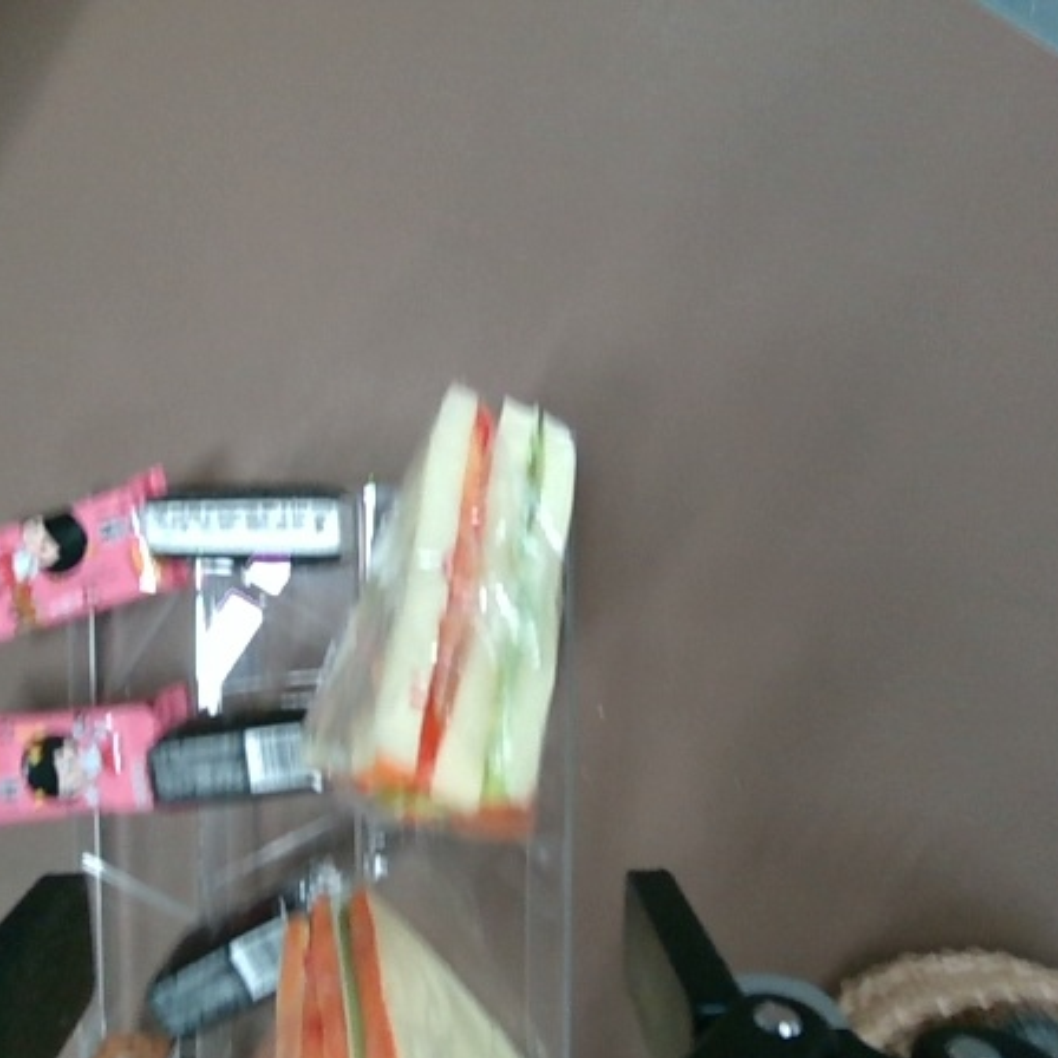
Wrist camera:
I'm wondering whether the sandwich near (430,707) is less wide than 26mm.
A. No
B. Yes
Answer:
A
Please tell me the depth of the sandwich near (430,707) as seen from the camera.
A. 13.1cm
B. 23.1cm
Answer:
B
